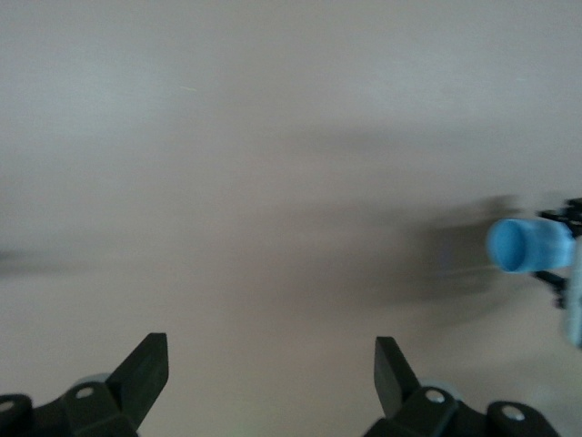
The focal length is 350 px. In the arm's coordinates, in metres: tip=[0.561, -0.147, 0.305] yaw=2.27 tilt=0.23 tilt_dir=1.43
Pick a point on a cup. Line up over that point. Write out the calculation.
Cup: at (527, 244)
Going straight down, the gripper lands at: (249, 211)
Error right in the image ≈ 0.338 m
Error up in the image ≈ -0.040 m
Image right, in the arm's axes = (cos(yaw), sin(yaw)) = (cos(2.27), sin(2.27)) = (-0.644, 0.765)
Image up, in the arm's axes = (-sin(yaw), cos(yaw)) = (-0.765, -0.644)
Move = error right * image right + error up * image up = 0.338 * (-0.644, 0.765) + (-0.040) * (-0.765, -0.644) = (-0.187, 0.284) m
Target = tip + move = (0.561, -0.147) + (-0.187, 0.284) = (0.374, 0.137) m
Length of the move = sqrt((-0.187)^2 + 0.284^2) = 0.340 m
Lined up to begin with (within 0.02 m)? 0.340 >= 0.02, so no
